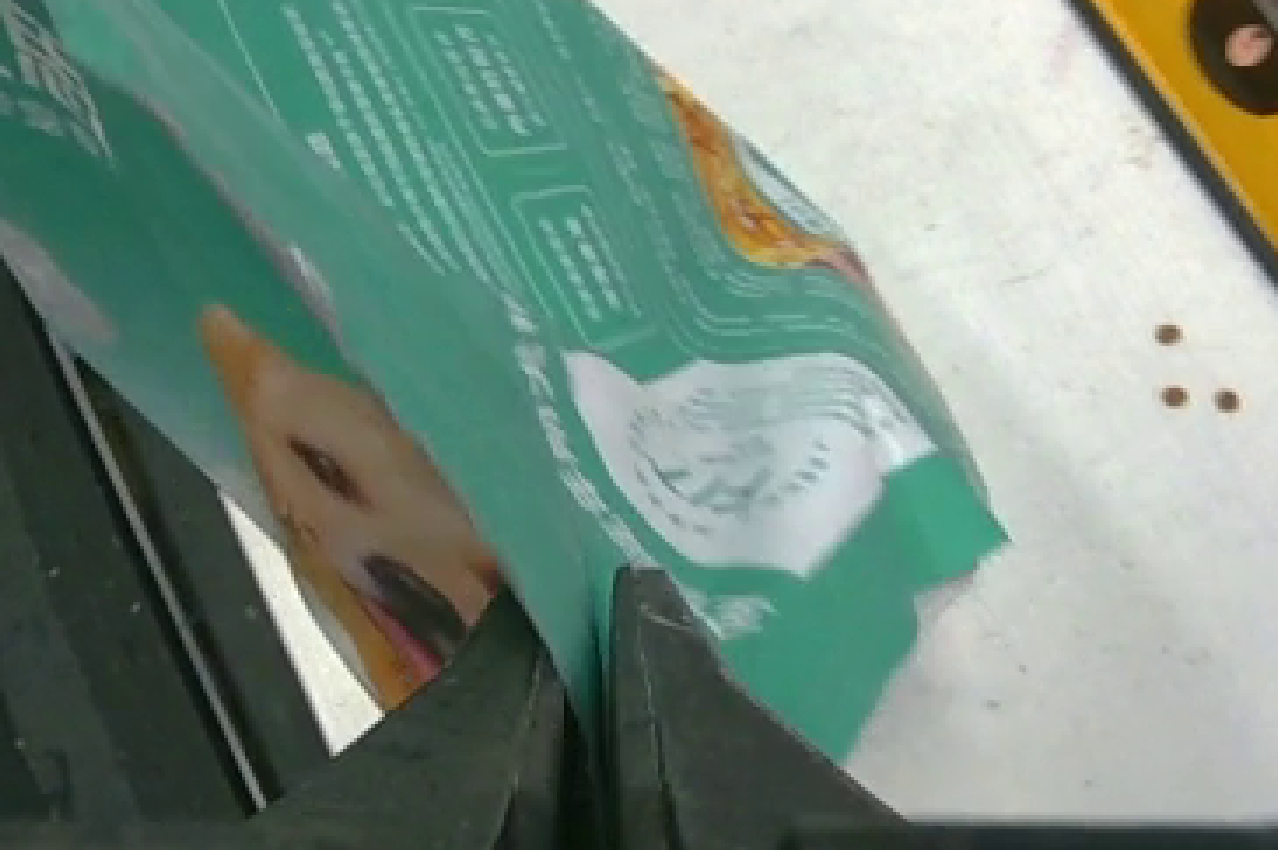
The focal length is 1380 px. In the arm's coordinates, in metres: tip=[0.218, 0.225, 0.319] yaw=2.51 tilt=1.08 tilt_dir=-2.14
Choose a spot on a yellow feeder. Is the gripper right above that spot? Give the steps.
Yellow feeder: at (1272, 1)
Where the gripper would land: (725, 678)
Gap right in the picture ≈ 0.181 m
Gap up in the picture ≈ 0.214 m
Picture right, in the arm's axes = (cos(yaw), sin(yaw)) = (cos(2.51), sin(2.51)) = (-0.807, 0.590)
Picture up, in the arm's axes = (-sin(yaw), cos(yaw)) = (-0.590, -0.807)
Move = gap right × picture right + gap up × picture up = 0.181 × (-0.807, 0.590) + 0.214 × (-0.590, -0.807) = (-0.272, -0.066) m
Goal = tip + move = (0.218, 0.225) + (-0.272, -0.066) = (-0.054, 0.159) m
Length of the move = √((-0.272)² + (-0.066)²) = 0.280 m
Lined up (within 0.02 m)? 0.280 ≥ 0.02, so no
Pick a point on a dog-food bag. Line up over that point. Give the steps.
Dog-food bag: at (274, 211)
Where the gripper would land: (725, 678)
Gap right in the picture ≈ -0.030 m
Gap up in the picture ≈ 0.036 m
Picture right, in the arm's axes = (cos(yaw), sin(yaw)) = (cos(2.51), sin(2.51)) = (-0.807, 0.590)
Picture up, in the arm's axes = (-sin(yaw), cos(yaw)) = (-0.590, -0.807)
Move = gap right × picture right + gap up × picture up = -0.030 × (-0.807, 0.590) + 0.036 × (-0.590, -0.807) = (0.003, -0.047) m
Goal = tip + move = (0.218, 0.225) + (0.003, -0.047) = (0.221, 0.178) m
Length of the move = √(0.003² + (-0.047)²) = 0.047 m
Lined up before the move (within 0.02 m)? 0.047 ≥ 0.02, so no
